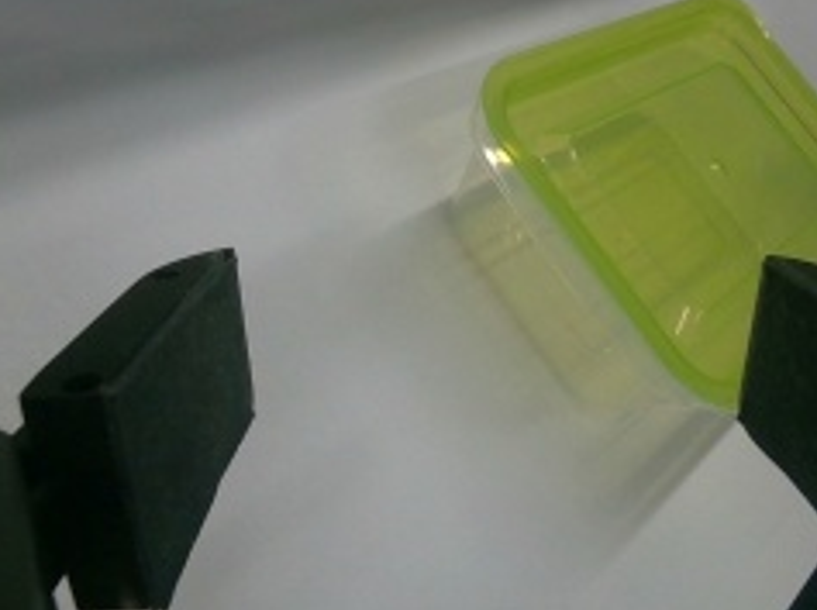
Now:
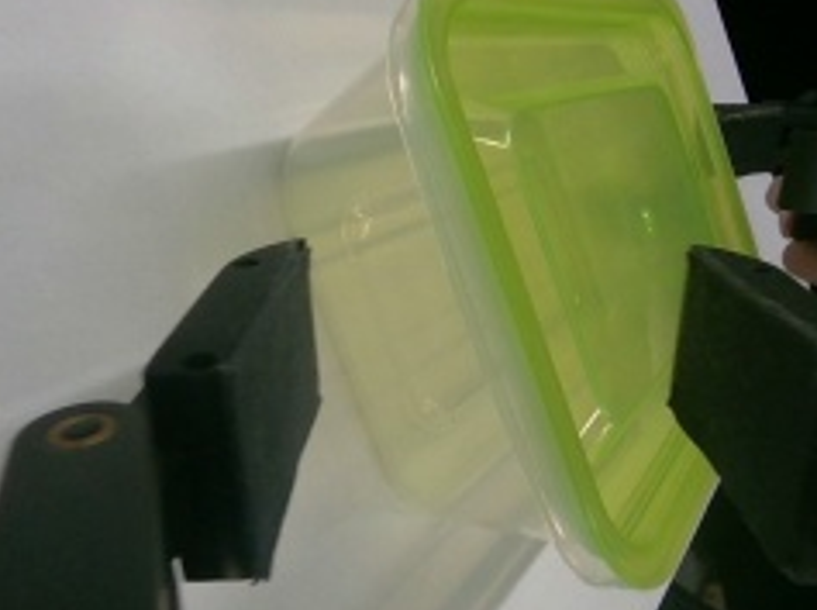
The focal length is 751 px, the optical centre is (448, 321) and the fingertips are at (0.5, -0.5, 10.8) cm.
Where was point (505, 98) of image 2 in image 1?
[581, 123]
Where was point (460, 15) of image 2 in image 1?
[516, 91]
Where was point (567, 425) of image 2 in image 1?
[657, 334]
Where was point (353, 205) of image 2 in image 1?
[506, 223]
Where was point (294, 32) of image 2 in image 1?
[441, 131]
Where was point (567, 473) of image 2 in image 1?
[661, 363]
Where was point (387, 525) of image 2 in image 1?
[579, 420]
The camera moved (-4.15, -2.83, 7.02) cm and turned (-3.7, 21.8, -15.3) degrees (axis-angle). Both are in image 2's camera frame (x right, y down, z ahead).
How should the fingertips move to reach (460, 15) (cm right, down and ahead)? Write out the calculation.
Match in image 1: (516, 91)
Lens distortion: small
Corrected for the turn = (516, 91) rotated by (3.7, -21.8, 15.3) degrees = (295, 19)
Shift in x = 295 − 460 = -165 px
Pixels from centre = 295 − 448 = -153 px
Depth = (focal length × move right − pixels from centre × move ahead) ÷ shift = (751 × (-4.15) − (-153) × 7.02) ÷ (-165) = (-3116.65 − (-1074.06)) ÷ (-165) = -2042.59 ÷ (-165) = 12.4 cm
Right of the camera = (x − centre x) × depth ÷ focal length = (460 − 448) × 12.4 ÷ 751 = 0.2 cm
Down from the camera = (y − centre y) × depth ÷ focal length = (15 − 321) × 12.4 ÷ 751 = -5.1 cm
From the fingertips = (right, down, depth) − fingertips = (0.2, -5.1, 12.4) − (0.5, -0.5, 10.8) = (-0.3, -4.6, 1.6) cm
Between the fingers? no
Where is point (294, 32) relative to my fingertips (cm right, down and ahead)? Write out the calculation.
Match in image 1: (441, 131)
Lens distortion: small
Corrected for the turn = (441, 131) rotated by (3.7, -21.8, 15.3) degrees = (205, 29)
Shift in x = 205 − 294 = -89 px
Pixels from centre = 205 − 448 = -243 px
Depth = (focal length × move right − pixels from centre × move ahead) ÷ shift = (751 × (-4.15) − (-243) × 7.02) ÷ (-89) = (-3116.65 − (-1705.86)) ÷ (-89) = -1410.79 ÷ (-89) = 15.9 cm
Right of the camera = (x − centre x) × depth ÷ focal length = (294 − 448) × 15.9 ÷ 751 = -3.3 cm
Down from the camera = (y − centre y) × depth ÷ focal length = (32 − 321) × 15.9 ÷ 751 = -6.1 cm
From the fingertips = (right, down, depth) − fingertips = (-3.3, -6.1, 15.9) − (0.5, -0.5, 10.8) = (-3.8, -5.6, 5.1) cm
Between the fingers? no
